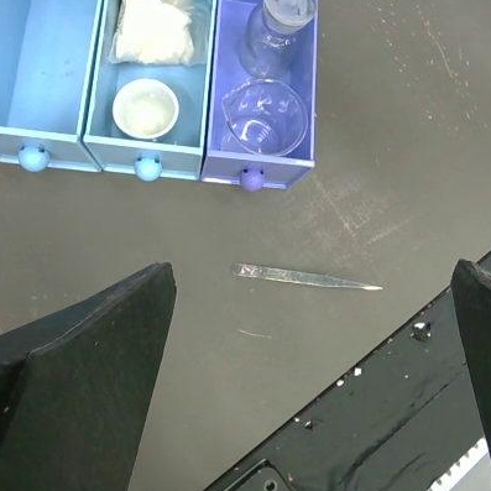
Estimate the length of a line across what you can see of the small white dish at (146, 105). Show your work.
Physical size ≈ 4.6 cm
Opposite edges: (113, 109), (178, 109)
Size in pixels = 178 − 113 = 65 px
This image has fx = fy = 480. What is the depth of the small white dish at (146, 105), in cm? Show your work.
Distance = focal length × physical size ÷ size in pixels = 480 × 4.6 ÷ 65 = 34.0 cm
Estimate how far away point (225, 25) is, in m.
0.415
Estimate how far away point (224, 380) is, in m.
0.369
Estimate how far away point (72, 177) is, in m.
0.364
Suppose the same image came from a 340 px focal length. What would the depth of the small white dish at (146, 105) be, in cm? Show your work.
Distance = focal length × physical size ÷ size in pixels = 340 × 4.6 ÷ 65 = 24.1 cm
